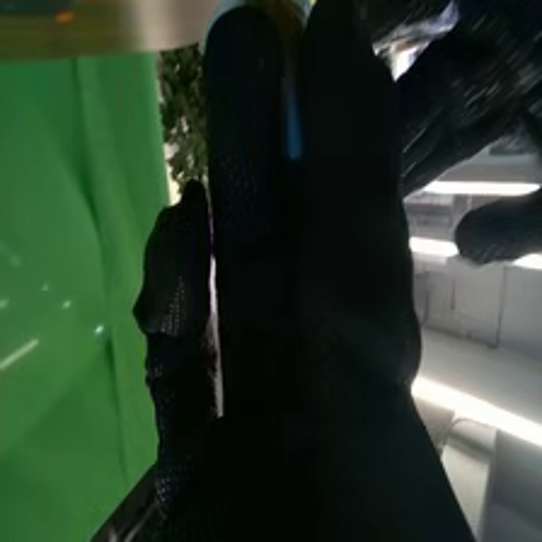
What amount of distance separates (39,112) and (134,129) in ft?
1.007

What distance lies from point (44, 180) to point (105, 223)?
0.669ft

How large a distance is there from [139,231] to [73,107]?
13.49 inches

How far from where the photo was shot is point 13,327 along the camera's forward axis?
36.33 inches

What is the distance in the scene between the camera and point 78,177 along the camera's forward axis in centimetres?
102.2

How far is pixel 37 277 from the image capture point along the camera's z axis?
957mm

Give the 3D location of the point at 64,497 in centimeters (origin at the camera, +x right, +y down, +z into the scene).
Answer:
(-82.7, 50.7, 106.9)

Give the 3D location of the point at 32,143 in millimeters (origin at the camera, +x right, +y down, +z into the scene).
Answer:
(-819, -239, 921)

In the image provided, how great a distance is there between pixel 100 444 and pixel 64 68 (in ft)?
2.750

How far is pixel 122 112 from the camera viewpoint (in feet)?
3.657

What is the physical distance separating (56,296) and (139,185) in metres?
0.384

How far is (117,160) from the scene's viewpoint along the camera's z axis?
1.111 m

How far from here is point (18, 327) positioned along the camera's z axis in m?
0.930

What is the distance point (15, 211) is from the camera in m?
0.902

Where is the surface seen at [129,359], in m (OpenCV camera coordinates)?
(-0.634, 0.224, 1.197)

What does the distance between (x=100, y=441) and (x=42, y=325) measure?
0.354 meters

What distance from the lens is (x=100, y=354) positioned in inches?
44.05

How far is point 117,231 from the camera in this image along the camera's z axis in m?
1.129
